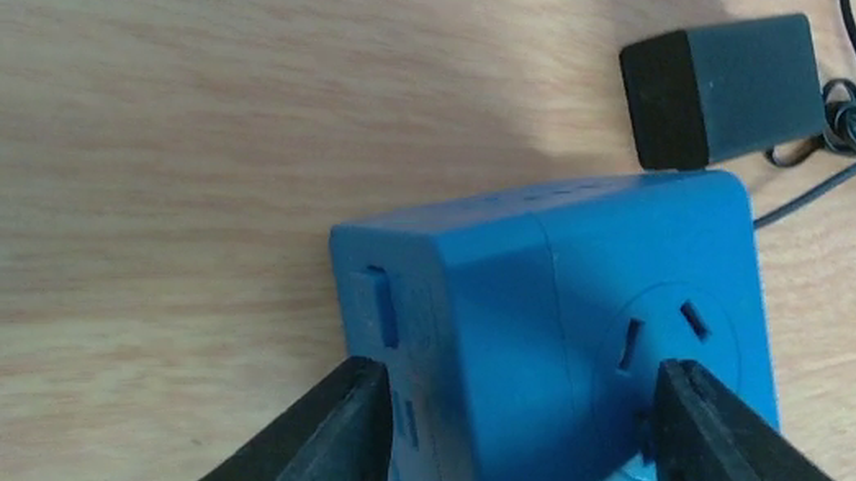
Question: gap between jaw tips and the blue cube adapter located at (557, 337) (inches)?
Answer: approximately 0.7 in

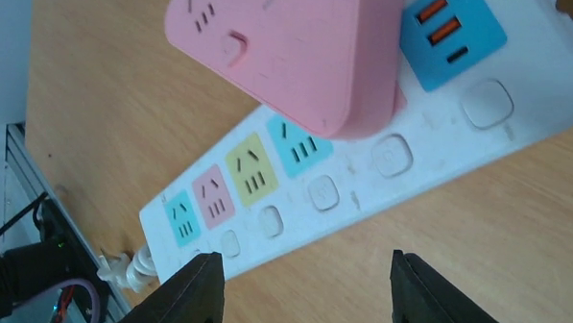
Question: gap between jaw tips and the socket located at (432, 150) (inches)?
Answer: approximately 3.0 in

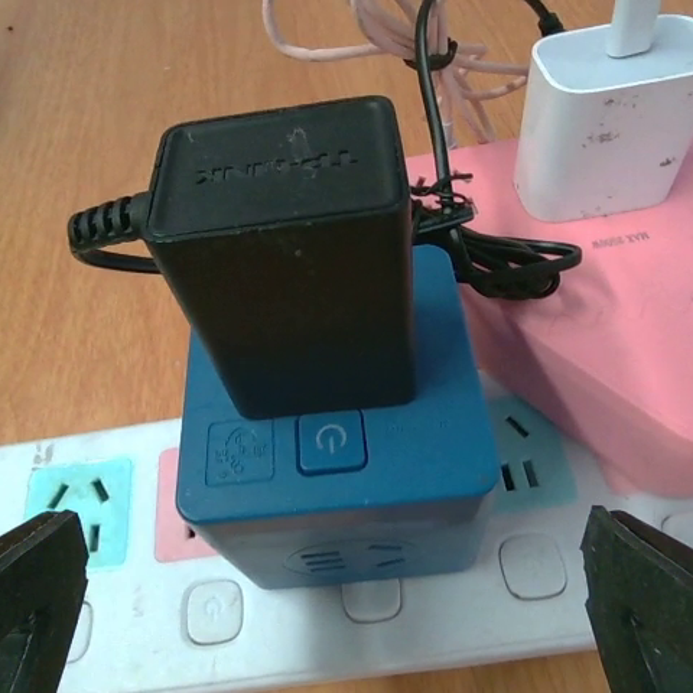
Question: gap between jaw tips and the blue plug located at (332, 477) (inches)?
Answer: approximately 0.5 in

